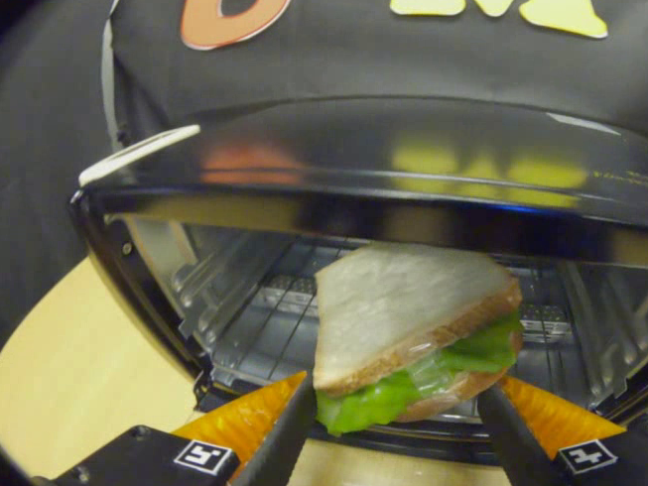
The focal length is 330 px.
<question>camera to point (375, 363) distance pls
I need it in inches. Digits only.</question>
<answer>4.4</answer>
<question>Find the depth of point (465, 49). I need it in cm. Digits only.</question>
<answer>35.8</answer>
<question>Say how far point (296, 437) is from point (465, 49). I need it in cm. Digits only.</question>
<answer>53.1</answer>
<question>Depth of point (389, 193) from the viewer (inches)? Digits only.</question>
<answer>3.6</answer>
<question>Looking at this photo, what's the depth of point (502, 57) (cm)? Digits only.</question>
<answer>34.4</answer>
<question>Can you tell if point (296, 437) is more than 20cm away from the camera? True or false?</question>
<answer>false</answer>
